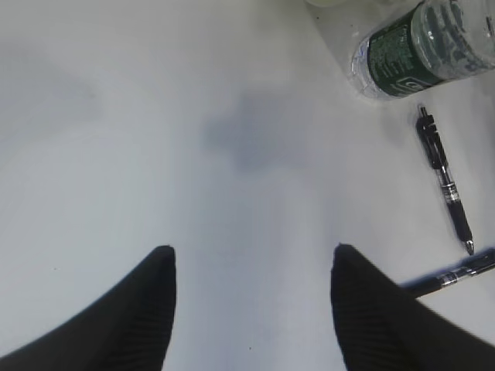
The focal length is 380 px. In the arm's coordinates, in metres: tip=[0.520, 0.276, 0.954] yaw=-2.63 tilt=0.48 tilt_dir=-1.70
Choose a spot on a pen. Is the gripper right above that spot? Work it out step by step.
Pen: at (425, 127)
Spot straight below the gripper: (182, 216)
Gap right in the picture ≈ 0.214 m
Gap up in the picture ≈ 0.077 m
Picture right, in the arm's axes = (cos(yaw), sin(yaw)) = (cos(-2.63), sin(-2.63)) = (-0.872, -0.490)
Picture up, in the arm's axes = (-sin(yaw), cos(yaw)) = (0.490, -0.872)
Move = gap right × picture right + gap up × picture up = 0.214 × (-0.872, -0.490) + 0.077 × (0.490, -0.872) = (-0.149, -0.172) m
Goal = tip + move = (0.520, 0.276) + (-0.149, -0.172) = (0.371, 0.104) m
Distance to move = √((-0.149)² + (-0.172)²) = 0.228 m
Lined up (within 0.02 m)? 0.228 ≥ 0.02, so no
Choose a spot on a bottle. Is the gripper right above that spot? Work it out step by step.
Bottle: at (441, 42)
Spot straight below the gripper: (182, 216)
Gap right in the picture ≈ 0.143 m
Gap up in the picture ≈ 0.114 m
Picture right, in the arm's axes = (cos(yaw), sin(yaw)) = (cos(-2.63), sin(-2.63)) = (-0.872, -0.490)
Picture up, in the arm's axes = (-sin(yaw), cos(yaw)) = (0.490, -0.872)
Move = gap right × picture right + gap up × picture up = 0.143 × (-0.872, -0.490) + 0.114 × (0.490, -0.872) = (-0.069, -0.169) m
Goal = tip + move = (0.520, 0.276) + (-0.069, -0.169) = (0.451, 0.107) m
Distance to move = √((-0.069)² + (-0.169)²) = 0.183 m
Lined up (within 0.02 m)? 0.183 ≥ 0.02, so no
